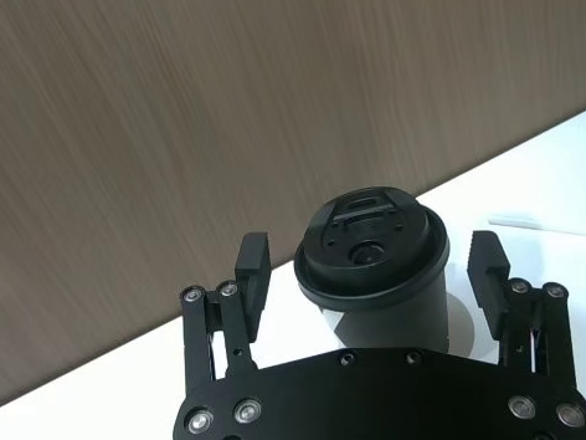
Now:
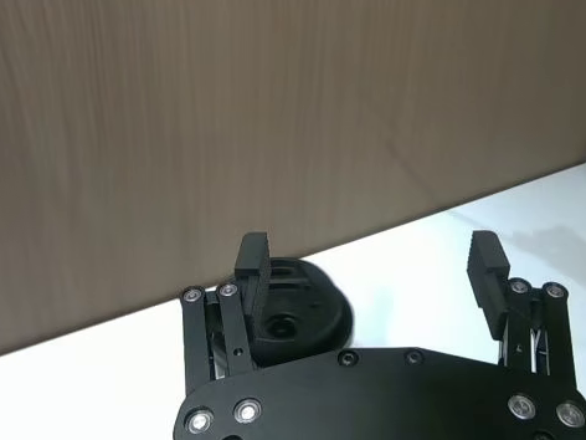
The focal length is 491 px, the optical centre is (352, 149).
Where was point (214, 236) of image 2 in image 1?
[321, 191]
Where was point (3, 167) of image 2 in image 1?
[113, 162]
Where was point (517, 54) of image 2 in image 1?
out of view
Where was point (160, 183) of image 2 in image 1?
[253, 149]
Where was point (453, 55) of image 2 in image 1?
out of view
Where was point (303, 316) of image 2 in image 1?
[387, 241]
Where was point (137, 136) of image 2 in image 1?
[217, 109]
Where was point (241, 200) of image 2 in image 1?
[338, 150]
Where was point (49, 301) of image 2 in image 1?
[189, 274]
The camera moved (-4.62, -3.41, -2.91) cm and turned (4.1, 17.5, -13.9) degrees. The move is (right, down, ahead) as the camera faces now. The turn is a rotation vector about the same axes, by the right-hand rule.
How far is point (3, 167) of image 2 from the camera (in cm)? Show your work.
Match in image 1: (113, 162)
Lens distortion: small
Without the rotation = (113, 162) rotated by (-4.1, -17.5, 13.9) degrees = (-111, 112)
Disparity in x = -111 - 3 = -114 px
Pixels from centre = -111 - 352 = -463 px
Depth = (focal length · move right - pixels from centre · move ahead) / disparity = (491 · (-4.62) - (-463) · (-2.91)) / (-114) = (-2268.42 - 1347.33) / (-114) = -3615.75 / (-114) = 31.7 cm
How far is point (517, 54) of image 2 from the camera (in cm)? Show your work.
Match in image 1: out of view, so can't triangulate
Depth ≈ 61.8 cm
